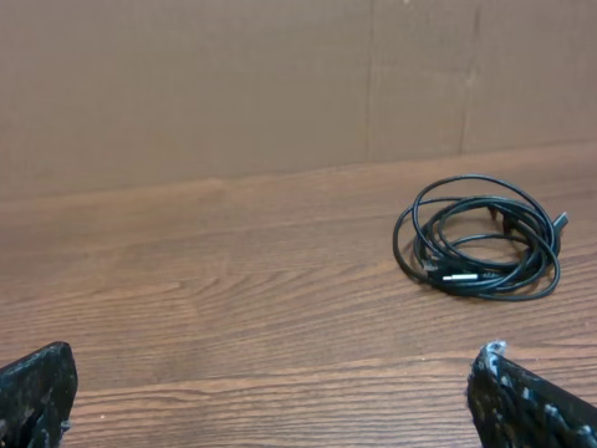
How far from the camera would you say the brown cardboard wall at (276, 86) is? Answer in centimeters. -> About 56.9 cm.
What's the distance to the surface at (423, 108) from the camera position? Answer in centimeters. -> Depth: 60.5 cm.
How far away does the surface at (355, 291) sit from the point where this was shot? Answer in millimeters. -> About 373 mm.
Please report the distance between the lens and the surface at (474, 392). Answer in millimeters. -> It's about 96 mm away.
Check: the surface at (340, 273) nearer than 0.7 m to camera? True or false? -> True.
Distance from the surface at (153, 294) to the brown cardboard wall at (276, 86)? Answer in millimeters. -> roughly 338 mm
